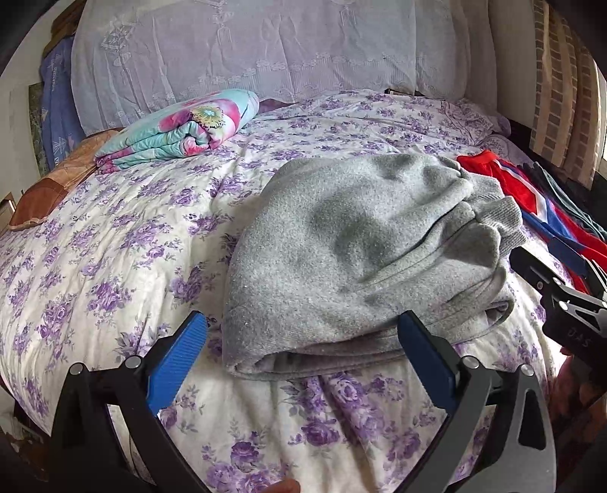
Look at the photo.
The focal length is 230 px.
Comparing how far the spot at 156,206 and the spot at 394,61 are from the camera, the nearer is the spot at 156,206.
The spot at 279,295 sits 122 mm from the camera.
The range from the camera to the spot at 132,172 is 424 mm.
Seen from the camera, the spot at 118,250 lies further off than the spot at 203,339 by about 109 mm.
